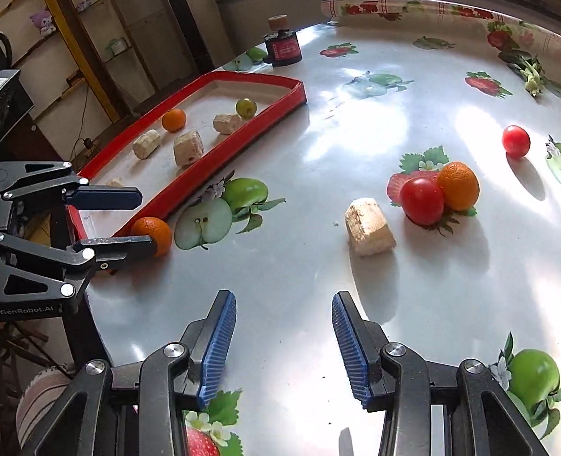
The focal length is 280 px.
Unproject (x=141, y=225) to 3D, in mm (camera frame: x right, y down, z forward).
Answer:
(-113, -2, 204)

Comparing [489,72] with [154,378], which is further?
[489,72]

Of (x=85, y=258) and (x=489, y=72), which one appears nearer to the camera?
(x=85, y=258)

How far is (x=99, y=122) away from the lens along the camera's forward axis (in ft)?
5.507

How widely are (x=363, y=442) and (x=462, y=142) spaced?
0.855 feet

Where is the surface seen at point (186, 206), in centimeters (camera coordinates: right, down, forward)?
(-8.9, -2.0, 25.2)

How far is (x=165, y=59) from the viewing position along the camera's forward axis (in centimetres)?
168.1

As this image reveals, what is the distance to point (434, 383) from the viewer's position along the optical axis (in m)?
0.065

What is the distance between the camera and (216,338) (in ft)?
0.286

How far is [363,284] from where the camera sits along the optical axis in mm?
165

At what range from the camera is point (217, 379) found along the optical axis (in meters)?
0.079

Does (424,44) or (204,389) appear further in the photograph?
(424,44)

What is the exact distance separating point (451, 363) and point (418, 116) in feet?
0.798

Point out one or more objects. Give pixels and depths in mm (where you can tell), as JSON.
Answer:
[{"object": "orange", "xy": [458, 184], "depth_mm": 158}, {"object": "lone red tomato", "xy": [515, 140]}, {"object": "pale block", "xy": [369, 227], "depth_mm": 157}]

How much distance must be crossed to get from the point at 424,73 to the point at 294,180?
0.275 metres

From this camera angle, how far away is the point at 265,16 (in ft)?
4.914

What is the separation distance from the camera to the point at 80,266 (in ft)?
0.392

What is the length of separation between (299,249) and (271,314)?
0.050 metres
